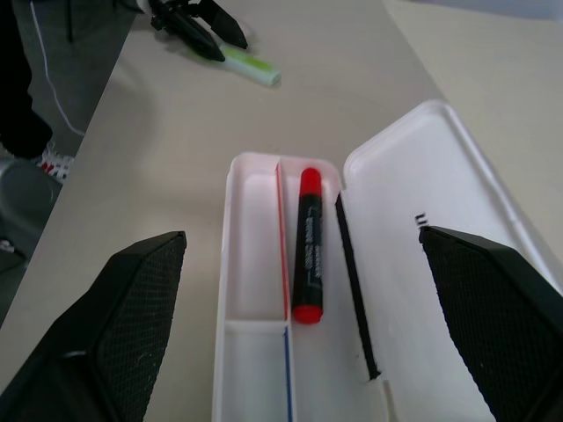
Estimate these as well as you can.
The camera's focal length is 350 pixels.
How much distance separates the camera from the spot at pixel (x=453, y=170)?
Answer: Roughly 203 mm
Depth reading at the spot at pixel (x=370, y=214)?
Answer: Roughly 238 mm
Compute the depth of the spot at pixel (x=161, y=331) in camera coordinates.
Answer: Roughly 80 mm
